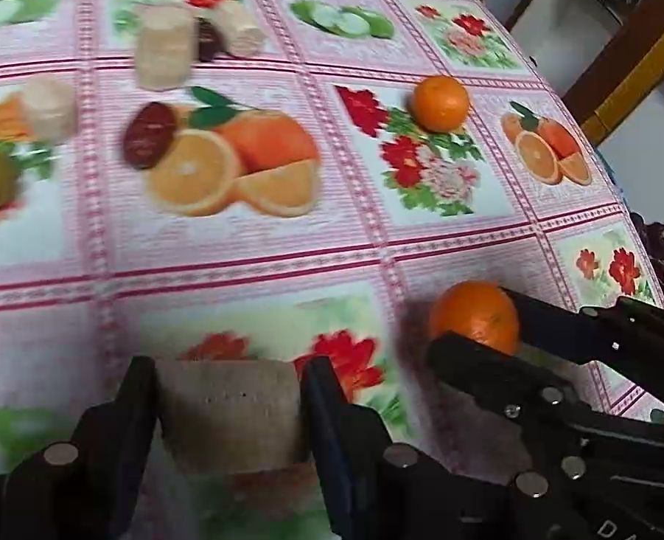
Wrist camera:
Taking depth into account, the surface at column 54, row 83 and the surface at column 578, row 35 are one hundred forty-eight centimetres apart.
The surface at column 54, row 83 sits fifteen centimetres from the camera.
Measured from the camera, the surface at column 355, row 471 is eight centimetres away.
Taking depth into account, the surface at column 121, row 494 and the surface at column 355, row 471 are four centimetres apart.
